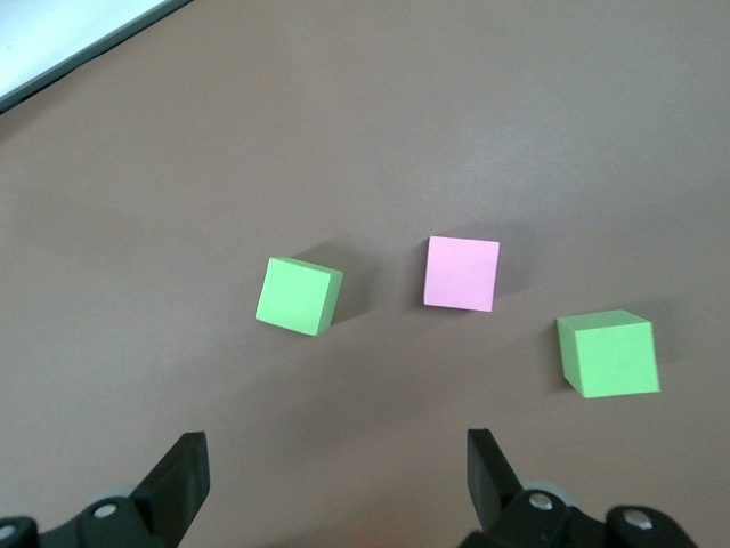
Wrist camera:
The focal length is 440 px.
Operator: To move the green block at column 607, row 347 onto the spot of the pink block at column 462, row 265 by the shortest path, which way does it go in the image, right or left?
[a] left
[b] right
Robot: [a]
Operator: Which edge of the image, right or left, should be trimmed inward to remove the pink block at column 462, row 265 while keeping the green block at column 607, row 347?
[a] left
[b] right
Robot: [a]
